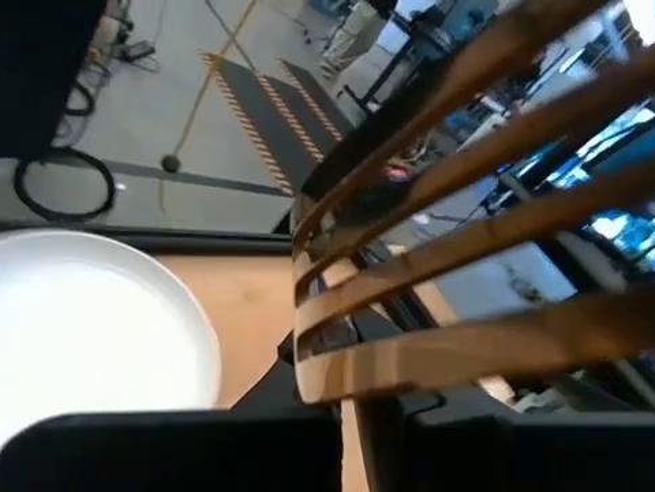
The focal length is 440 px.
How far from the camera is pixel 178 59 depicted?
9.270 feet

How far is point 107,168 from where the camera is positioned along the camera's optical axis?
1.570 m

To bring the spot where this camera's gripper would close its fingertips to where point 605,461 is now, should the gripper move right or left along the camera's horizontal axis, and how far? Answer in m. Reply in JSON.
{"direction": "right", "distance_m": 0.018}

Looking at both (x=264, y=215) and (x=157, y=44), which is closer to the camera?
(x=264, y=215)

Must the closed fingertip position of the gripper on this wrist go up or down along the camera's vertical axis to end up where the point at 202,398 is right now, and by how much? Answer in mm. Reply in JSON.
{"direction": "down", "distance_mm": 94}

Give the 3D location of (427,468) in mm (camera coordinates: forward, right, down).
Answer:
(56, 13, 28)

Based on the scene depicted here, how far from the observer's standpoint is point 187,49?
9.981ft

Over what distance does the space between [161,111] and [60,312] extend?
7.225 ft

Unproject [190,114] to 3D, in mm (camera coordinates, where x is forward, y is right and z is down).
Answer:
(2445, -771, -738)

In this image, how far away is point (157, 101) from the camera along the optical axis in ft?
7.619

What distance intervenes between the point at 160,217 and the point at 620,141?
4.863 ft

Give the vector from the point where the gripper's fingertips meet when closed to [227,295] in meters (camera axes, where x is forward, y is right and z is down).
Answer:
(0.343, -0.109, 0.031)

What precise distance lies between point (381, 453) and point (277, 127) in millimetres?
3110

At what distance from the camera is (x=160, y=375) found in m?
0.337

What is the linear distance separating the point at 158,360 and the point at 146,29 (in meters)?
3.115

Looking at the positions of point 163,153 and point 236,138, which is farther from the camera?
point 236,138

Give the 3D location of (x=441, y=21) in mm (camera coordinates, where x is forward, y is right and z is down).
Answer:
(3682, 932, -1848)

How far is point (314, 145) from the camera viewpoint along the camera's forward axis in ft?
10.596

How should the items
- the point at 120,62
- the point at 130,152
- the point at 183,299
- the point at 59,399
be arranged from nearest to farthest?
the point at 59,399, the point at 183,299, the point at 130,152, the point at 120,62

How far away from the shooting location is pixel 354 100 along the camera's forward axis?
14.952ft

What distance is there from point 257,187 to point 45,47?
125.6 cm

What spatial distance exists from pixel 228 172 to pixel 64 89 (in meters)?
0.997

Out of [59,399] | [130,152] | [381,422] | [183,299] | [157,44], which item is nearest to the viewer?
[381,422]

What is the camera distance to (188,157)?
2.132 metres

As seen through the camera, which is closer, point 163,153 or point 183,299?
point 183,299

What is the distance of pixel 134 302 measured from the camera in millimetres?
363

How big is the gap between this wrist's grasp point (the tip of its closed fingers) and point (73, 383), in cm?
26.7
